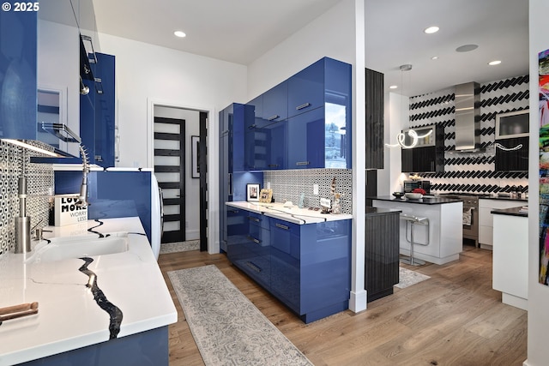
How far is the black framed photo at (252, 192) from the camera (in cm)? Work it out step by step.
Endpoints: (253, 183), (253, 201)
Real span ≈ 26.8 cm
Span in pixels = 201 - 183 = 18 px
Focal length ≈ 270 px
Depth = focal length · real span / span in pixels = 270 · 26.8 / 18 = 402.0 cm
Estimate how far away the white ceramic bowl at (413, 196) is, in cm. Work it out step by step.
Endpoints: (404, 195), (423, 196)
Real span ≈ 28.2 cm
Span in pixels = √((423 - 404)² + (196 - 195)²) = 19 px
Depth = focal length · real span / span in pixels = 270 · 28.2 / 19 = 400.7 cm
